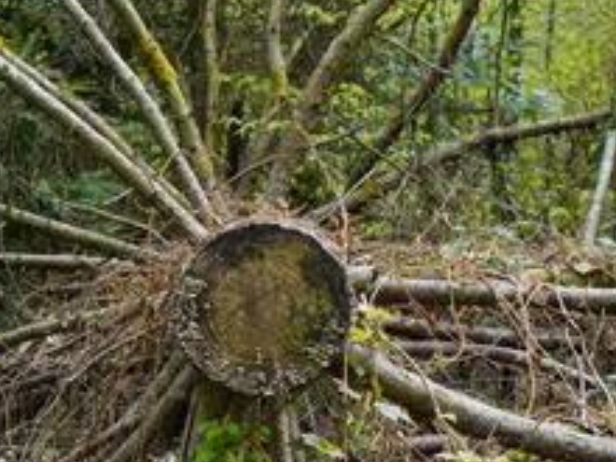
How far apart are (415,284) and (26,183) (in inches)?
119

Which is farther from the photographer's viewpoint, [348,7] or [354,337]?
[348,7]

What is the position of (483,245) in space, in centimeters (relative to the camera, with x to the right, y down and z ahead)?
(81, 6, 723)

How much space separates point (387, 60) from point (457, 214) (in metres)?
2.76

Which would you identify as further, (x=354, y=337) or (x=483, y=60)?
(x=483, y=60)

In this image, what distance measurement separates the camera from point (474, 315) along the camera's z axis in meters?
6.84

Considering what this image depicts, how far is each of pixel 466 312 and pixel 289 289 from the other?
1807 millimetres

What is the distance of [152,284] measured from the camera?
5778mm

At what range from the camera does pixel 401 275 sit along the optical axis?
631 centimetres

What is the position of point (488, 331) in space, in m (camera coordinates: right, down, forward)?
(0.76, 0.42, 6.59)

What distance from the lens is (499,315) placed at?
6.72 meters

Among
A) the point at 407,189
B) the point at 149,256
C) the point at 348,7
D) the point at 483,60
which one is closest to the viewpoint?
the point at 149,256

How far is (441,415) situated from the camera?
5.33 metres

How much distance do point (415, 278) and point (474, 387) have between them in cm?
70

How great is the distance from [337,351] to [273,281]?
1.04ft

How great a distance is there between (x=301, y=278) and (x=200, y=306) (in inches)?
13.6

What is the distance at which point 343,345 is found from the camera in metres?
5.20

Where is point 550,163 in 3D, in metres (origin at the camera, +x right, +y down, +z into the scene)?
(1.81, -0.50, 11.74)

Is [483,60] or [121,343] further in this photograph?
[483,60]

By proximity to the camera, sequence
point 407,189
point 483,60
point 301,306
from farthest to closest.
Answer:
1. point 483,60
2. point 407,189
3. point 301,306

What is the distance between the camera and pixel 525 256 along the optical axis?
699 cm

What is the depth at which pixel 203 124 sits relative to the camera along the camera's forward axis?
9627 mm

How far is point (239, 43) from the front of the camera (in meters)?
10.5
